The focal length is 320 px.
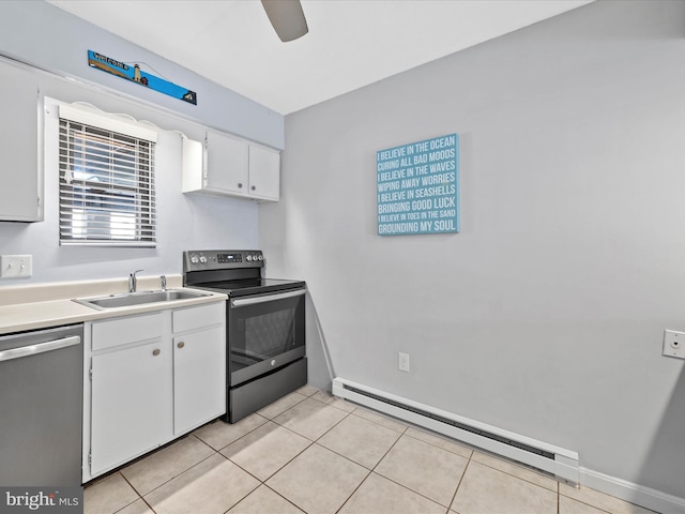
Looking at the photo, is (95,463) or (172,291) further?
(172,291)

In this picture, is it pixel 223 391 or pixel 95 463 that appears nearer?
pixel 95 463

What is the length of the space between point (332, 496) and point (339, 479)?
121 mm

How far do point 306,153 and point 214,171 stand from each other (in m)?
0.80

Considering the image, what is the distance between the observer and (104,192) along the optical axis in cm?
217

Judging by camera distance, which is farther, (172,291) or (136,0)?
(172,291)

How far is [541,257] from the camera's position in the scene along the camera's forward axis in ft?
5.78

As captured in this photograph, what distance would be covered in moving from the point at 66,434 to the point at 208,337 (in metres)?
0.80

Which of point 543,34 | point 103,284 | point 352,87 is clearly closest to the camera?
point 543,34

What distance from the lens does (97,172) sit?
2129 mm

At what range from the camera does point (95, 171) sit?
212 centimetres

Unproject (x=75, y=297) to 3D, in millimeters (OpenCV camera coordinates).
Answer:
(-1640, 247, 1967)

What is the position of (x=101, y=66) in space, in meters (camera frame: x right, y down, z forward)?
(-1.37, -1.08, 1.82)

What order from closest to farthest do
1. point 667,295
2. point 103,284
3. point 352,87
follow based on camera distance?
point 667,295, point 103,284, point 352,87

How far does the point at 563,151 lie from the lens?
1.69 metres

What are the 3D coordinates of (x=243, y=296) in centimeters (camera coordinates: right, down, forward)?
(-71, 28, 228)

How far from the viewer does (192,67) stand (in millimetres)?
2229

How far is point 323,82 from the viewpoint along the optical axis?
241cm

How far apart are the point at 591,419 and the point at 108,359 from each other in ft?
8.15

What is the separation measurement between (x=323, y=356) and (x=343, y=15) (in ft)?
7.78

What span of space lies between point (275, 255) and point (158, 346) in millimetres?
1376

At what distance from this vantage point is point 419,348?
222cm

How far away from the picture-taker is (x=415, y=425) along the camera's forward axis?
2.19 meters
